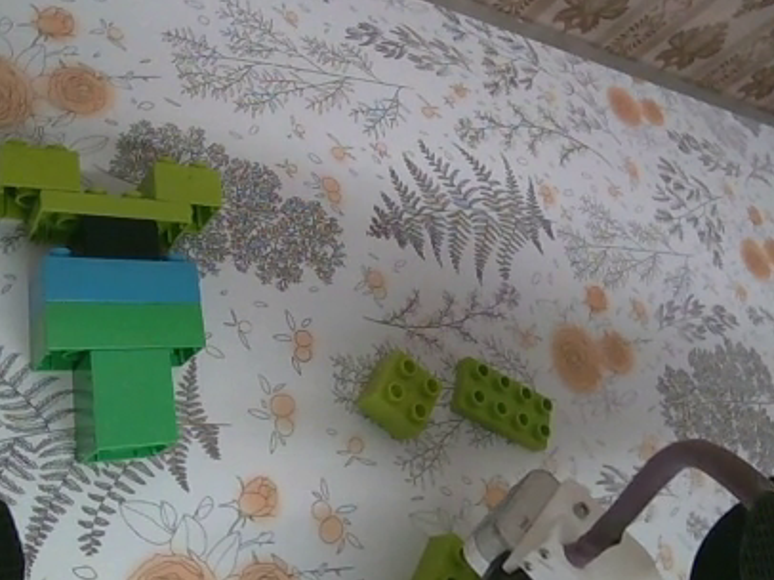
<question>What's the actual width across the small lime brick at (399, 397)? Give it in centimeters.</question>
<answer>Approximately 3.5 cm.</answer>
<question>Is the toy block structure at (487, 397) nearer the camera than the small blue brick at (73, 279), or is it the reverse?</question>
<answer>The small blue brick, it seems.</answer>
